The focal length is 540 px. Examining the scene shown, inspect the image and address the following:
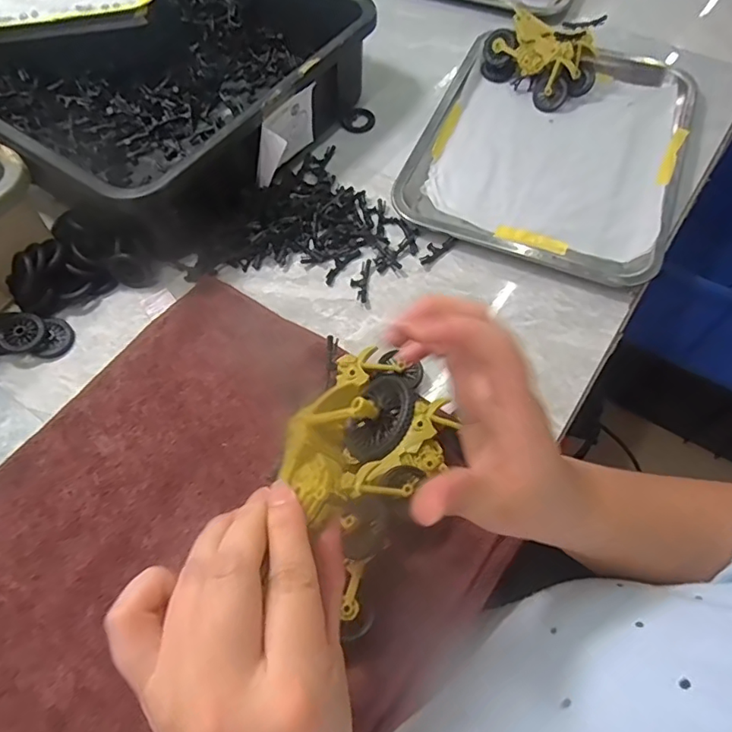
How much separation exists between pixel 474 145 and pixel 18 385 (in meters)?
0.512

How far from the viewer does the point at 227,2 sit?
0.652m

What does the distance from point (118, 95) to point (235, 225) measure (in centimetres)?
25.3

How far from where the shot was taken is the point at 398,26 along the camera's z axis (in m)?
0.716

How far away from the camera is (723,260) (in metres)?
1.266

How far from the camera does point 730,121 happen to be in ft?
2.009

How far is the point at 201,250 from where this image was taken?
1.705 feet

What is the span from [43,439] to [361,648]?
0.292 meters

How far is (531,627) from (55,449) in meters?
0.366

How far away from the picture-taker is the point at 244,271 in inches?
20.31

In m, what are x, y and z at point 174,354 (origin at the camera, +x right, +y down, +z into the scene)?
(-0.165, -0.010, 0.461)

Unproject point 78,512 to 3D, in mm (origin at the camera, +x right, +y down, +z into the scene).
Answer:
(-213, 109, 398)

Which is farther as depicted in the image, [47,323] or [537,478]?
[47,323]

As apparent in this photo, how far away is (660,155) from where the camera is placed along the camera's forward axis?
1.874ft

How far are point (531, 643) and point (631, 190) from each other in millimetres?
466

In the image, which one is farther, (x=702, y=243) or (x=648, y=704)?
(x=702, y=243)

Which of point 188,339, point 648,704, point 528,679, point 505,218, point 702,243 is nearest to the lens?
point 648,704

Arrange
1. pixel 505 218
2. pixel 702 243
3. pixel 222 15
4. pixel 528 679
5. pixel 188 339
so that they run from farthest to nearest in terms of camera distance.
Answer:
pixel 702 243
pixel 222 15
pixel 505 218
pixel 188 339
pixel 528 679

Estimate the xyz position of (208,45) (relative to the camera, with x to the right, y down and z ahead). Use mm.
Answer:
(-193, -392, 658)

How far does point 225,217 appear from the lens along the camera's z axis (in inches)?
20.47

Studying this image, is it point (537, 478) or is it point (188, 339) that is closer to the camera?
point (537, 478)

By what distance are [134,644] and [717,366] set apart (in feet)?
3.793

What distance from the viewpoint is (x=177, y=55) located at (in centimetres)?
63.9
